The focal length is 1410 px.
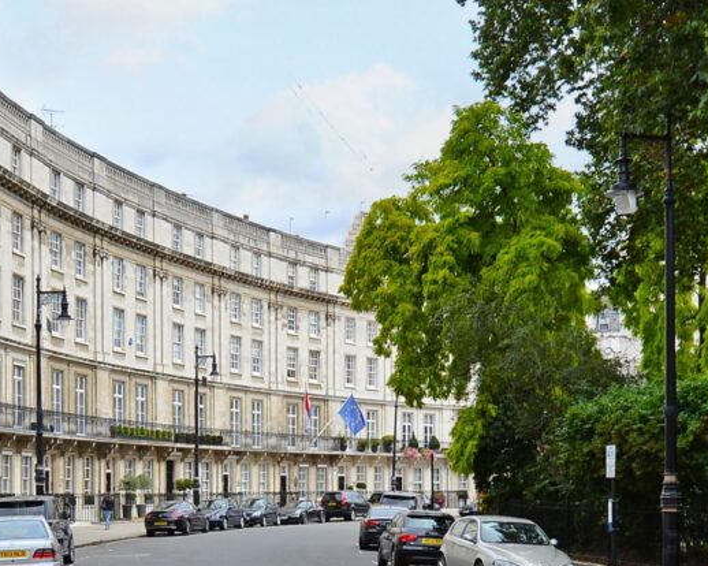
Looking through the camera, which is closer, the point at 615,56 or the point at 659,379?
the point at 615,56

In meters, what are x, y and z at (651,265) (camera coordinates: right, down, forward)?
(8.04, -0.46, 37.91)

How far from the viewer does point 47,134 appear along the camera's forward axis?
226 feet

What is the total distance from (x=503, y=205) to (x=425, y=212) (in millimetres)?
5304

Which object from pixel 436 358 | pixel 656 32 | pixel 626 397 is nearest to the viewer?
pixel 656 32

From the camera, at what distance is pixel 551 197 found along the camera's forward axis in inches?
1692

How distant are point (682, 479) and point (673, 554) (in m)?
5.19

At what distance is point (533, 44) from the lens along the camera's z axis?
3060 centimetres

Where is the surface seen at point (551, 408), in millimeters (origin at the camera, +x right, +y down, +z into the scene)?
(5179, 3281, 36943)

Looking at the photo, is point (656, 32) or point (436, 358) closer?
point (656, 32)

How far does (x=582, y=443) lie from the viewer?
31915 mm

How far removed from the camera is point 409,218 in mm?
48265

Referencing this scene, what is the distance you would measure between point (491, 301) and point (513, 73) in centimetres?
1018

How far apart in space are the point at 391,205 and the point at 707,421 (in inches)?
879

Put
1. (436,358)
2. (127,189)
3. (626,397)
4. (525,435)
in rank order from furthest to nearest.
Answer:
(127,189), (436,358), (525,435), (626,397)

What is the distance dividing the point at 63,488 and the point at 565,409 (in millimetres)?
38989

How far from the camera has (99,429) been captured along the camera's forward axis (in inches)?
2871

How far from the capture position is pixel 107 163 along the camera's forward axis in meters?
76.6

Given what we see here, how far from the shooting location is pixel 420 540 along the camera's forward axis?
1235 inches

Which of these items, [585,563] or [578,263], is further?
[578,263]

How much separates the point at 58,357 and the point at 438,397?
96.0 feet

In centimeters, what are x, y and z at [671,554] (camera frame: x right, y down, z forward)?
(539, 461, 2389)

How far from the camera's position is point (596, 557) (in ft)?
106
